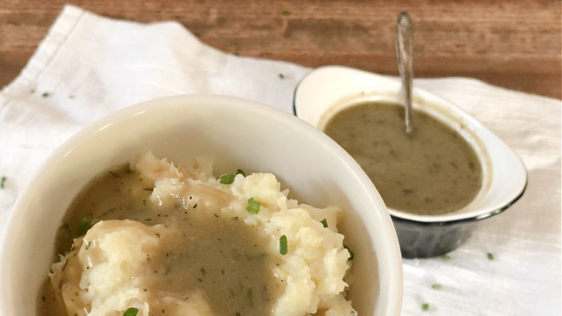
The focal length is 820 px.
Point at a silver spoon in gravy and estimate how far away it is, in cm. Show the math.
Position in the image: (405, 63)
Endpoints: (403, 12), (408, 134)
Size in pixels = √((408 - 403)² + (134 - 12)²) = 122 px
Physical size ≈ 6.3 cm
Distance = focal length · physical size / size in pixels = 820 · 6.3 / 122 = 42.3 cm
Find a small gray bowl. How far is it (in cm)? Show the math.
Position in the image: (483, 142)
Endpoints: (313, 70), (494, 215)
Size in pixels = √((494 - 313)² + (215 - 70)²) = 232 px
Physical size ≈ 11.4 cm
Distance = focal length · physical size / size in pixels = 820 · 11.4 / 232 = 40.3 cm
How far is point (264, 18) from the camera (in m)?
0.488
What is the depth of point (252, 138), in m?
0.283
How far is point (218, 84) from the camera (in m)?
0.447
